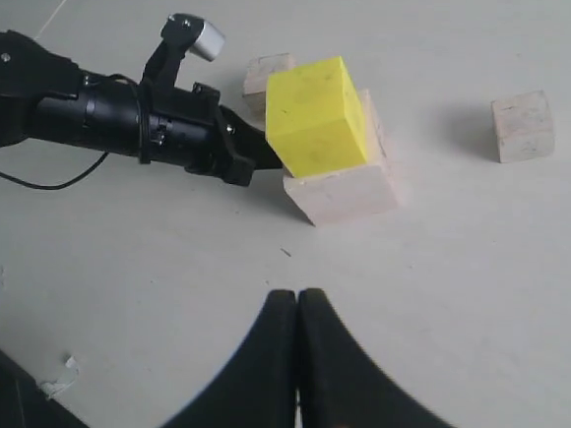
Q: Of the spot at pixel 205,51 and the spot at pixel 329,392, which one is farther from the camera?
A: spot at pixel 205,51
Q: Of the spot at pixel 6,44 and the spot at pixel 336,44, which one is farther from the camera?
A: spot at pixel 336,44
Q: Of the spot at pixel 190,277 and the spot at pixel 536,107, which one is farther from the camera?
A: spot at pixel 190,277
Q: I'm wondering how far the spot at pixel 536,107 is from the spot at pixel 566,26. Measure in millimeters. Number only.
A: 133
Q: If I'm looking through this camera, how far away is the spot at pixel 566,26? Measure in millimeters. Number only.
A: 448
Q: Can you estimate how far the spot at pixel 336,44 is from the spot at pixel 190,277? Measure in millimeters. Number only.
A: 309
